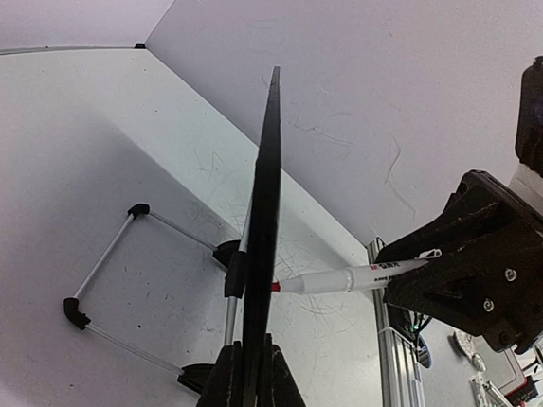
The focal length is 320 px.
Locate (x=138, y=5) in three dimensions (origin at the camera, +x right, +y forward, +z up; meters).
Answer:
(-0.269, 0.537, 0.409)

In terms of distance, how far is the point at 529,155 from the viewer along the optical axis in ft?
0.402

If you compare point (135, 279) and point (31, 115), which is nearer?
point (135, 279)

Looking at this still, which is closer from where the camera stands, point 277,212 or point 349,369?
point 277,212

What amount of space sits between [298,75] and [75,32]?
45.9cm

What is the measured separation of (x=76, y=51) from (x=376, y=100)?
0.595 meters

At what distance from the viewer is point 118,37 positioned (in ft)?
1.899

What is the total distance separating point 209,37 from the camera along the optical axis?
2.154 feet

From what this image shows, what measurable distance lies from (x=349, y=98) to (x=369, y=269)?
0.589 m

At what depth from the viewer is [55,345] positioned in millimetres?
175

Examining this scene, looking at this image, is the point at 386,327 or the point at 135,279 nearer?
the point at 135,279

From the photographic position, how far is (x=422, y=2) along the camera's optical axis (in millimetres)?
538

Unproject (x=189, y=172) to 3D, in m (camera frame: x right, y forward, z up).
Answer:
(-0.117, 0.445, 0.043)

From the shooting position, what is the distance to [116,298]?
0.786ft

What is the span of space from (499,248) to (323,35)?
61.7cm

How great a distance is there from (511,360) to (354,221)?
1244 millimetres

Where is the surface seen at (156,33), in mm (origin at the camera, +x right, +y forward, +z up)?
(-277, 677, 415)

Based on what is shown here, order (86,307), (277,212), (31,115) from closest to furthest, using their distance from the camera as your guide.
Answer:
(277,212) < (86,307) < (31,115)

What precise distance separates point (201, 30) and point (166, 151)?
0.389 metres

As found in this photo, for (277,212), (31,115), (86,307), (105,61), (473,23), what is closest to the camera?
(277,212)

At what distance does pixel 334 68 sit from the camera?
24.84 inches

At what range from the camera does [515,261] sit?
0.388ft

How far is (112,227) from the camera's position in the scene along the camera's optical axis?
0.285 m
